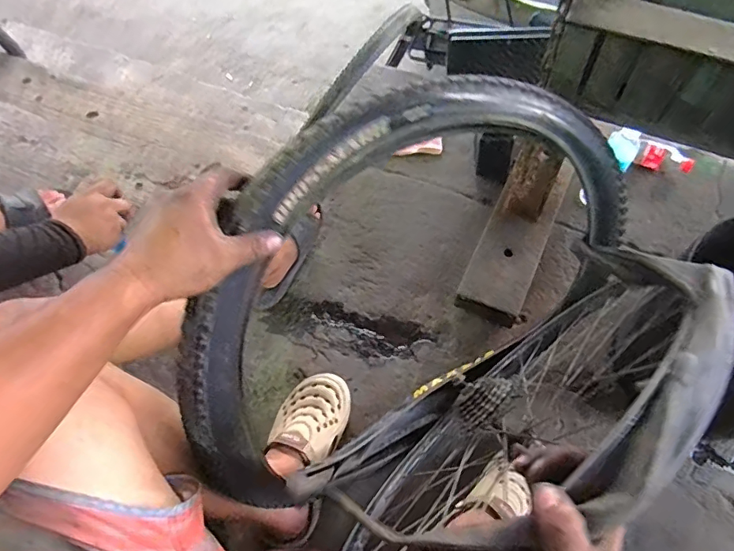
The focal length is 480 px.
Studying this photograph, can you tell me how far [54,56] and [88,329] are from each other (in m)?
2.584

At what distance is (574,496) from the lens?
314 mm

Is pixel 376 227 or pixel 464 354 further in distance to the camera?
pixel 376 227

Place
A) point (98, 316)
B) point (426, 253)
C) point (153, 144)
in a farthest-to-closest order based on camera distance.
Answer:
point (153, 144)
point (426, 253)
point (98, 316)

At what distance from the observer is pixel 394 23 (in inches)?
48.09

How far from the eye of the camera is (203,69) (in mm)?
2635

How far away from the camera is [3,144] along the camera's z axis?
1.595 metres

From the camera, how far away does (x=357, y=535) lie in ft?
2.207

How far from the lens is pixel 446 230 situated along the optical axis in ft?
3.478

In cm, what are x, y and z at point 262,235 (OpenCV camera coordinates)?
(-9.6, -3.6, 47.0)

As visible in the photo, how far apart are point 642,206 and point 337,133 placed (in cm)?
86.1

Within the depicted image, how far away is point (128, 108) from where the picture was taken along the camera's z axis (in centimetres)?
193.7

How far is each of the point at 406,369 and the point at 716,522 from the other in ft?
1.951

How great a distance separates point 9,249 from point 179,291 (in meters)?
0.343

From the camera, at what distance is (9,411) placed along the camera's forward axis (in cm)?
36.9

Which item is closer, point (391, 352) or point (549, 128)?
point (549, 128)

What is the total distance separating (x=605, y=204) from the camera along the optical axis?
64.4 cm

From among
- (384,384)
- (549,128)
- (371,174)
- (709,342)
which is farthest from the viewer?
(371,174)

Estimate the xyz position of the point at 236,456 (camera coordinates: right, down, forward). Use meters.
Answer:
(-0.142, 0.202, 0.537)

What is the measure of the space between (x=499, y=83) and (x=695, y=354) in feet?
1.081

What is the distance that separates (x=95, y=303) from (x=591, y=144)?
0.549m

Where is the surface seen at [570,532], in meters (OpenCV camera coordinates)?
(0.129, 0.163, 0.284)

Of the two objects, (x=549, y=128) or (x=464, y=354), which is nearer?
(x=549, y=128)
